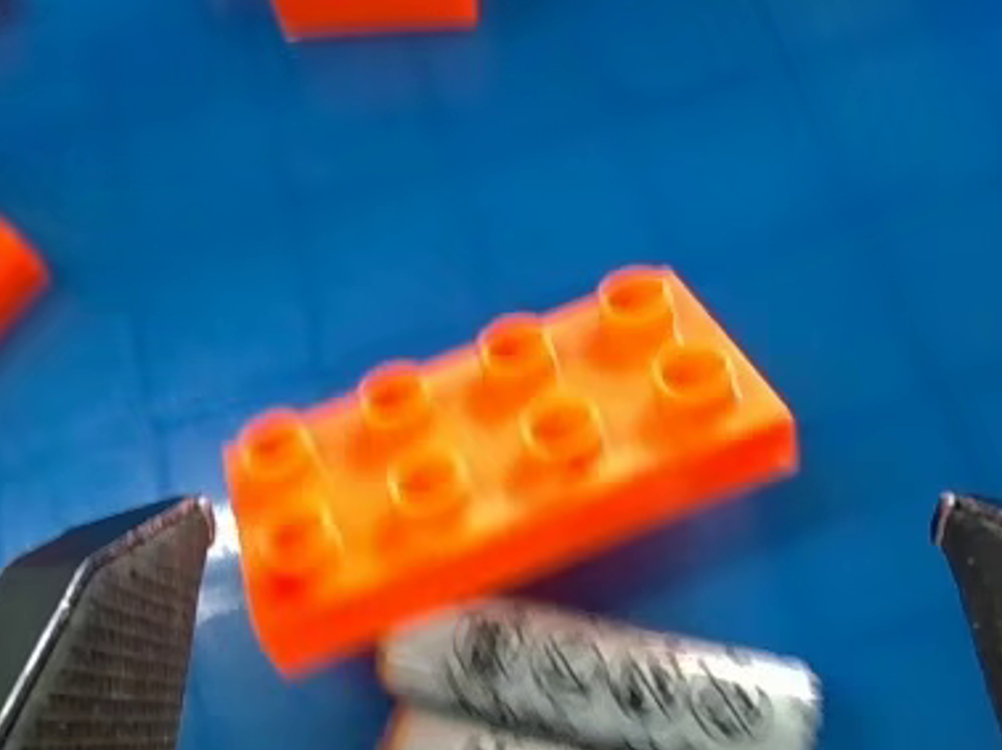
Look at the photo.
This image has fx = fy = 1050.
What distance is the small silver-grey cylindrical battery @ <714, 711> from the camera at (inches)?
approx. 4.5 inches
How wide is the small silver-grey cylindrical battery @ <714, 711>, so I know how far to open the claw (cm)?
approx. 1.4 centimeters
